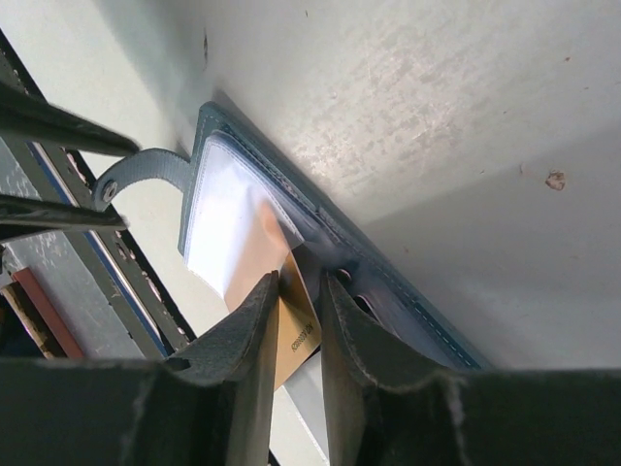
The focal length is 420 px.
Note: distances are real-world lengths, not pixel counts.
- Euclidean distance the point at x=288, y=222 to the point at x=363, y=183: 3 centimeters
- Euclidean distance the point at x=276, y=228 to the point at x=343, y=111: 5 centimeters
- Euclidean distance the point at x=168, y=111 to the point at x=441, y=36: 12 centimeters
